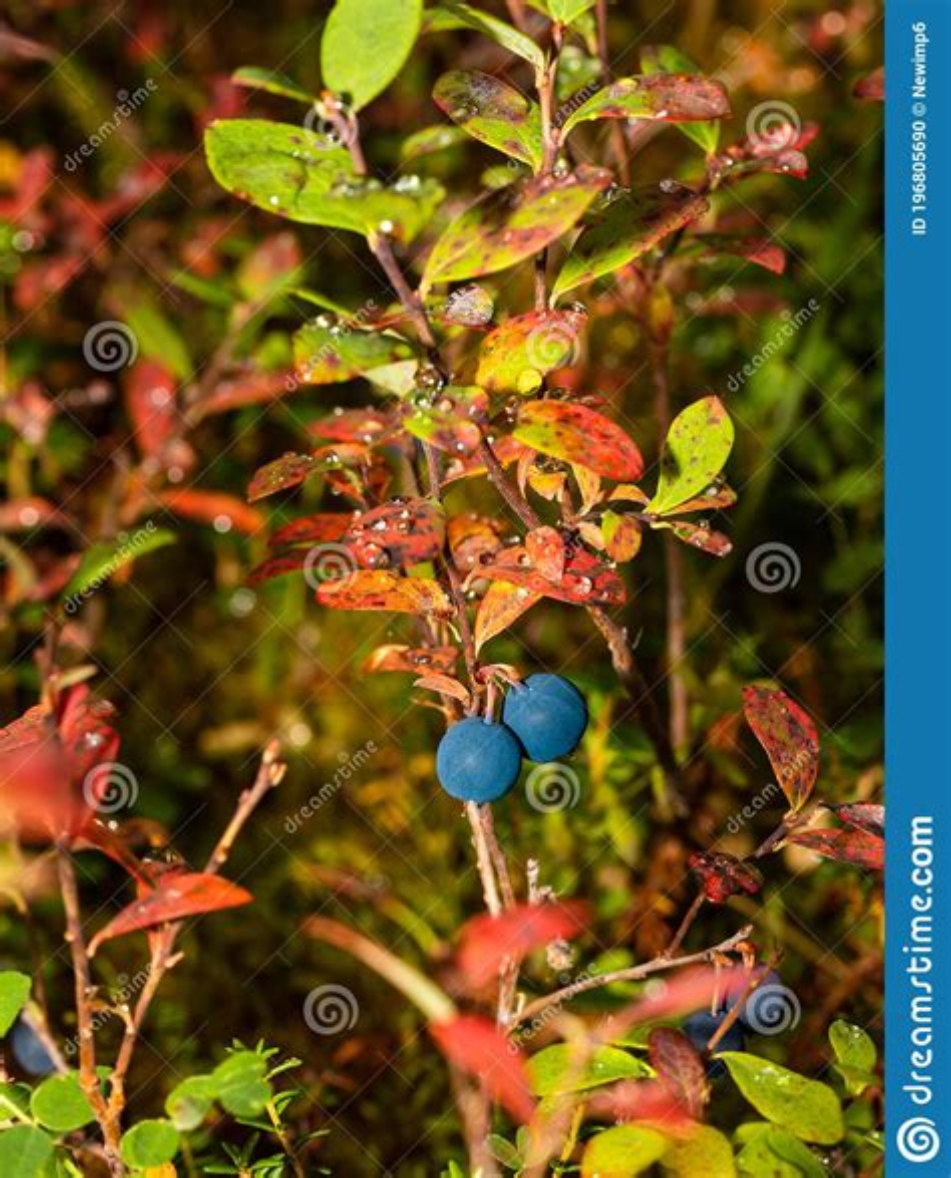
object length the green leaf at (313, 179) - 2.3cm
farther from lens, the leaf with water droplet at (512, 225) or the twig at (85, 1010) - the twig
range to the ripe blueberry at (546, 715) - 22.7cm
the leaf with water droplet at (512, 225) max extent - 2.0cm
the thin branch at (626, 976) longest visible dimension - 2.9cm
